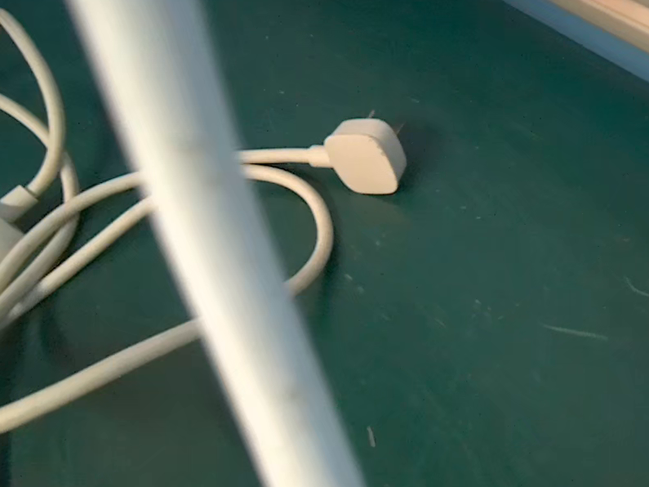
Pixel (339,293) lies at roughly twenty-seven centimetres from the camera.
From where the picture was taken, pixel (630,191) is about twenty-four centimetres away.
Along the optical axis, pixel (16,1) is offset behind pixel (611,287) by thirty-two centimetres.
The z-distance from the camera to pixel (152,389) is twenty-seven centimetres.
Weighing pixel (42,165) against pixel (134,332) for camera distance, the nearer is pixel (134,332).
